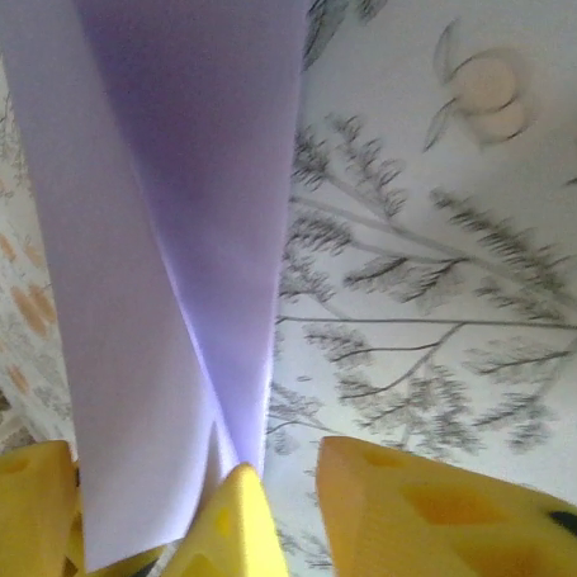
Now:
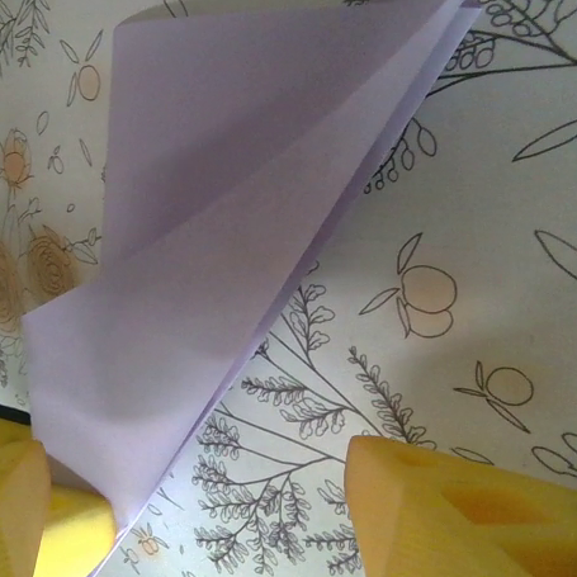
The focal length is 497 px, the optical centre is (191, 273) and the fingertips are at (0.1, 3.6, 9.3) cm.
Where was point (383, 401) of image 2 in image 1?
[492, 234]
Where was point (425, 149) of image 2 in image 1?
out of view
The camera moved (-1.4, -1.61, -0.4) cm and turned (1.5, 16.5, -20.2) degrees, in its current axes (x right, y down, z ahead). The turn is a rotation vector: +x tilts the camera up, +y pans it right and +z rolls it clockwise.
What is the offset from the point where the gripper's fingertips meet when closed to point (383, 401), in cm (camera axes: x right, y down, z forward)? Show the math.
Match in image 1: (492, 234)
Lens distortion: small
Without the rotation = (492, 234) rotated by (-1.5, -16.5, 20.2) degrees = (318, 321)
Parallax in y = 321 - 401 = -80 px
Pixels from centre = 321 - 273 = 48 px
Depth = (focal length · move down - pixels from centre · move ahead) / parallax = (497 · (-1.61) - 48 · (-0.4)) / (-80) = (-800.17 - (-19.2)) / (-80) = -780.97 / (-80) = 9.8 cm
Right of the camera = (x - centre x) · depth / focal length = (383 - 191) · 9.8 / 497 = 3.8 cm
Down from the camera = (y - centre y) · depth / focal length = (401 - 273) · 9.8 / 497 = 2.5 cm
From the fingertips = (right, down, depth) - fingertips = (3.8, 2.5, 9.8) - (0.1, 3.6, 9.3) = (3.7, -1.1, 0.5) cm
Between the fingers? maybe
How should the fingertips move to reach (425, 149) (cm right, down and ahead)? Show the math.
Match in image 1: out of view, so can't triangulate
Depth ≈ 8.3 cm
Right of the camera = (x - centre x) · depth / focal length = (425 - 191) · 8.3 / 497 = 3.9 cm
Down from the camera = (y - centre y) · depth / focal length = (149 - 273) · 8.3 / 497 = -2.1 cm
From the fingertips = (right, down, depth) - fingertips = (3.9, -2.1, 8.3) - (0.1, 3.6, 9.3) = (3.8, -5.7, -1.0) cm
Between the fingers? no
